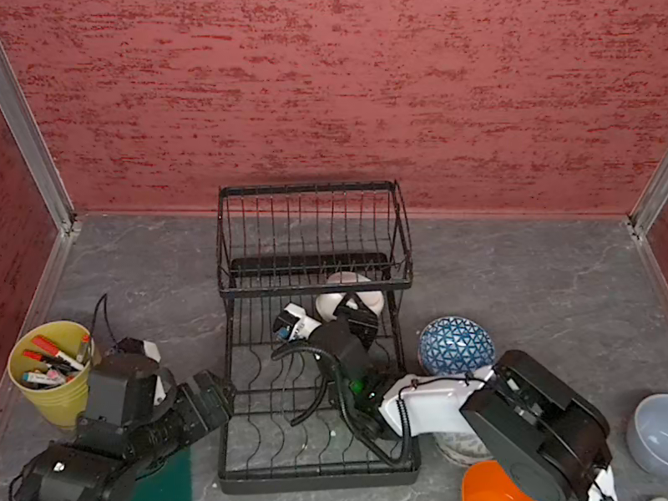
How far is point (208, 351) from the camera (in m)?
1.04
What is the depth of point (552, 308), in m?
1.10
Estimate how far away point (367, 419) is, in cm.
76.5
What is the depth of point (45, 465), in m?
0.54
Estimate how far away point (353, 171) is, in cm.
118.0
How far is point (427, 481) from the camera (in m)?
0.89
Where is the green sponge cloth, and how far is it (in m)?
(162, 488), 0.873 m
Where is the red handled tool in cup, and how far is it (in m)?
(58, 361), 0.903 m
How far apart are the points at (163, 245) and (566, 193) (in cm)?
81.4
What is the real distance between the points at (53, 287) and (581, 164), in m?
1.04
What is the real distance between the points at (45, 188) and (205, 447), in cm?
63.2
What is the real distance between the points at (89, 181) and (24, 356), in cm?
46.7
